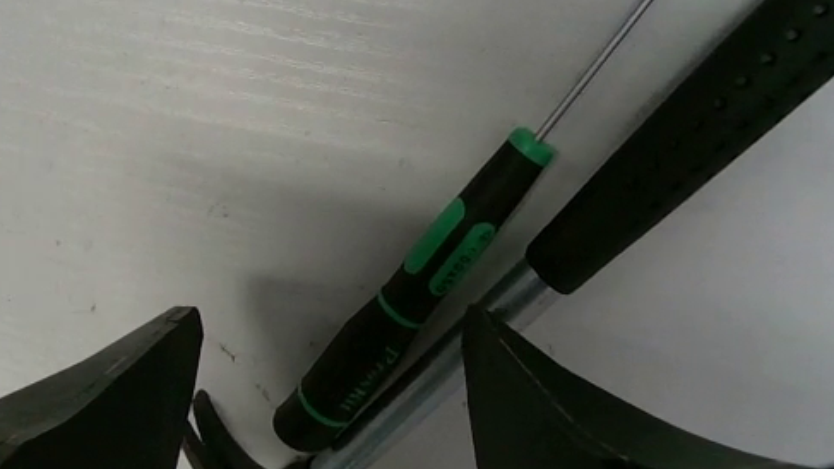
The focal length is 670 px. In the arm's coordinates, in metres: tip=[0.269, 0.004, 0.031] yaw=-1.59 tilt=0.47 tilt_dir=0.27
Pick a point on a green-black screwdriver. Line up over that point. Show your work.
Green-black screwdriver: pixel (413, 300)
Where the gripper would land: (345, 280)
Gap right in the image ~ 0.018 m
Gap up in the image ~ 0.002 m
Image right, in the arm's axes = (cos(yaw), sin(yaw)) = (cos(-1.59), sin(-1.59)) = (-0.019, -1.000)
Image up, in the arm's axes = (-sin(yaw), cos(yaw)) = (1.000, -0.019)
Move = gap right * image right + gap up * image up = 0.018 * (-0.019, -1.000) + 0.002 * (1.000, -0.019) = (0.002, -0.018) m
Target = tip + move = (0.269, 0.004) + (0.002, -0.018) = (0.271, -0.014) m
Length of the move = sqrt(0.002**2 + (-0.018)**2) = 0.018 m
Lined up already (within 0.02 m)? 0.018 < 0.02, so yes
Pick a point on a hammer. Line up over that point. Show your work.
Hammer: pixel (375, 430)
Where the gripper would land: (345, 280)
Gap right in the image ~ 0.010 m
Gap up in the image ~ -0.037 m
Image right, in the arm's axes = (cos(yaw), sin(yaw)) = (cos(-1.59), sin(-1.59)) = (-0.019, -1.000)
Image up, in the arm's axes = (-sin(yaw), cos(yaw)) = (1.000, -0.019)
Move = gap right * image right + gap up * image up = 0.010 * (-0.019, -1.000) + (-0.037) * (1.000, -0.019) = (-0.037, -0.009) m
Target = tip + move = (0.269, 0.004) + (-0.037, -0.009) = (0.232, -0.005) m
Length of the move = sqrt((-0.037)**2 + (-0.009)**2) = 0.038 m
Lined up already (within 0.02 m)? 0.038 >= 0.02, so no
